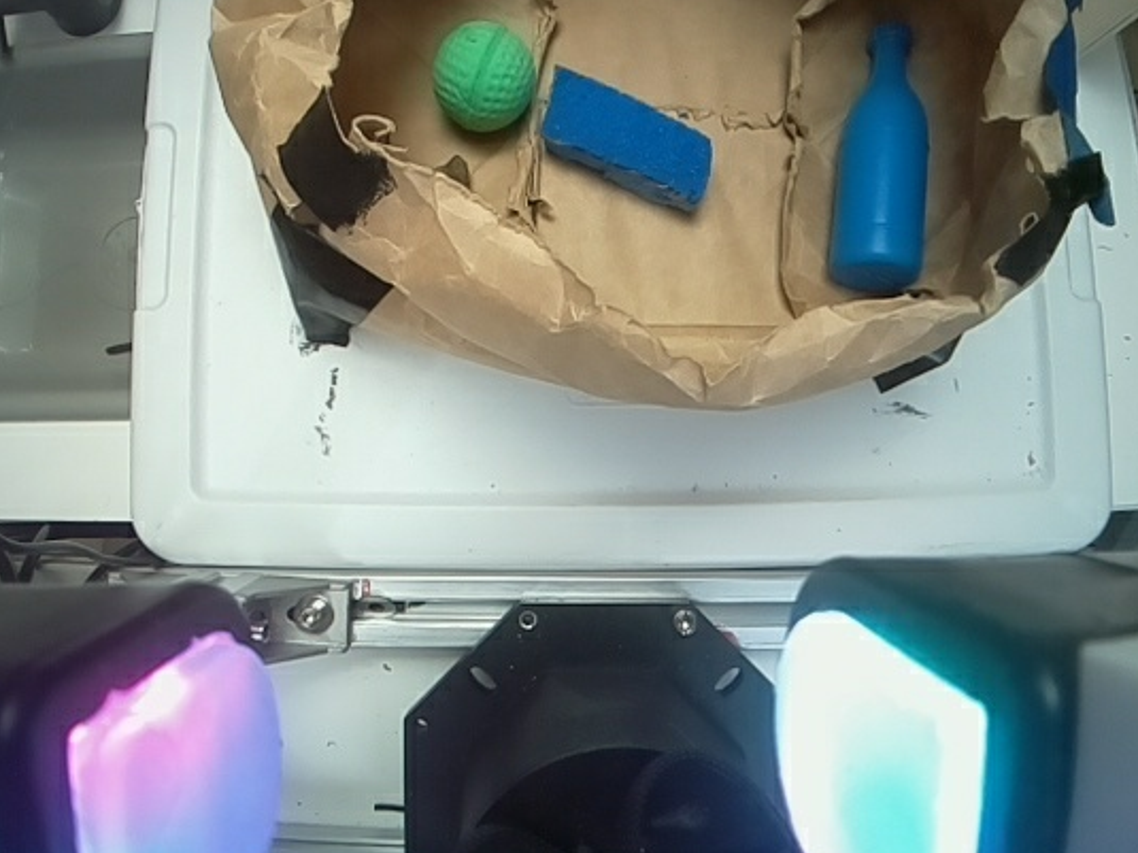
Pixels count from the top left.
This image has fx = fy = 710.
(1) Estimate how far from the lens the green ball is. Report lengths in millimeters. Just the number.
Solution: 257
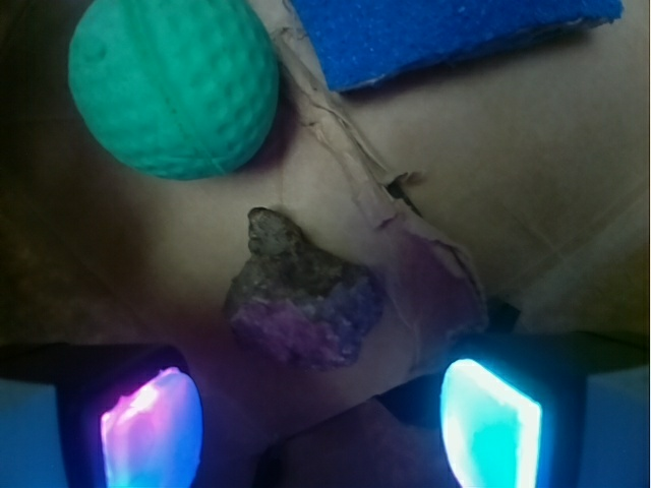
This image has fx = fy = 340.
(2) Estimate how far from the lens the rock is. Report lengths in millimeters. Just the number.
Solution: 68
